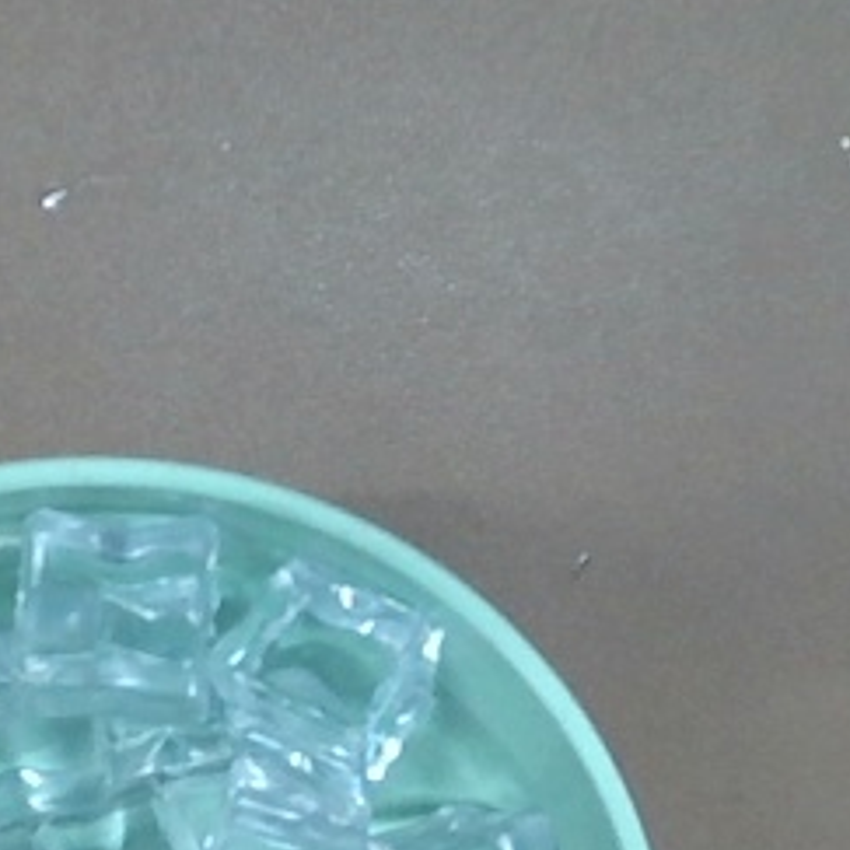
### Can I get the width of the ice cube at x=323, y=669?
Edge to edge, the ice cube at x=323, y=669 spans 25 millimetres.

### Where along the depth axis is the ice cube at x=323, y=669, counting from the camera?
Along the camera's viewing axis, the ice cube at x=323, y=669 is 167 millimetres out.

